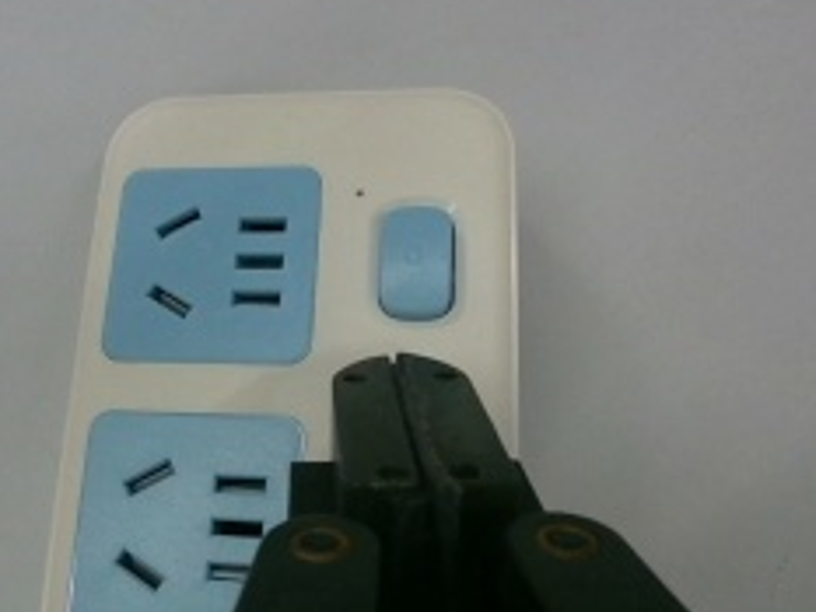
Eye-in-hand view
Q1. Please state how far the blue switch near <418, 232> has to travel left/right, up/down and forward/back, in directions relative to the camera, to get to the power strip near <302, 243>. I need it in m. Roughly is fine.
A1. 0.02 m to the left, 0.00 m down, 0.00 m forward

Q2. Is the blue switch more than 0.03 m wide? (Y/N)
A2. N

